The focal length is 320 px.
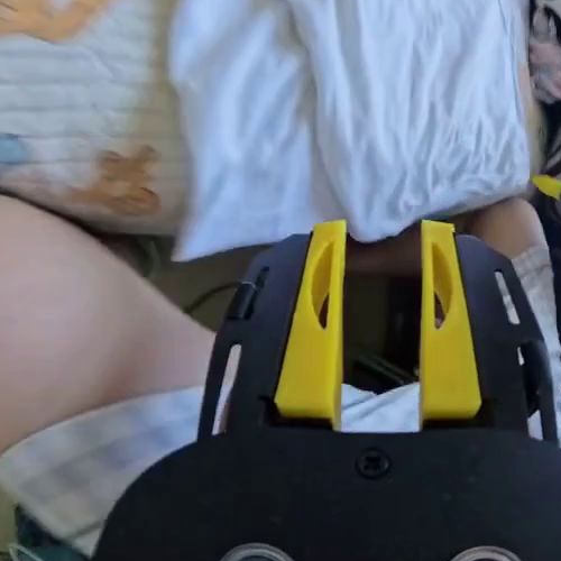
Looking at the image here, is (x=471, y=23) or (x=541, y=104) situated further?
(x=541, y=104)

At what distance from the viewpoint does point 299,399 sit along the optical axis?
7.0 cm

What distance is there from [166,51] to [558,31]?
2.476 feet

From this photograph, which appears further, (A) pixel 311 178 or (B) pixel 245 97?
(A) pixel 311 178

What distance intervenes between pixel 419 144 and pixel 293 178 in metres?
0.144

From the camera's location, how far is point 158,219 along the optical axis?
8.13 inches

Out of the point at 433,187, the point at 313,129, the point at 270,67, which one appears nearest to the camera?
the point at 270,67

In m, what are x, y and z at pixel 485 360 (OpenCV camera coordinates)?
(0.046, 0.021, 0.063)

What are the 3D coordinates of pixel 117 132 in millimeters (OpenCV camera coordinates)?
(-94, -72, 153)

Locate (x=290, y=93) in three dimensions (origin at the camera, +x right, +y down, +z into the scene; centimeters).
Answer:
(0.0, -12.2, 18.7)

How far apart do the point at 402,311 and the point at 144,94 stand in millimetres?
1110

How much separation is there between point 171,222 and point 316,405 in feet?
0.588

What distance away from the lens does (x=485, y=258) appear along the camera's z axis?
8.5cm

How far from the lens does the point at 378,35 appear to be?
0.201 m

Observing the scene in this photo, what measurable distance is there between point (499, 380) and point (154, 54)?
0.676 feet

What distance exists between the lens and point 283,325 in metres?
0.085

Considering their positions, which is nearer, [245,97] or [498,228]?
[245,97]

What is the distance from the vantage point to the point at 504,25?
0.300 meters

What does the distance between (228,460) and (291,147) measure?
19.6 cm

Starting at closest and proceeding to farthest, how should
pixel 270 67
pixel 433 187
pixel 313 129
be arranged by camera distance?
pixel 270 67 → pixel 313 129 → pixel 433 187

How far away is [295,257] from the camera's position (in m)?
0.103

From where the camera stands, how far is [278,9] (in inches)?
6.35

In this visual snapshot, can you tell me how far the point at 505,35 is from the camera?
30.4 cm
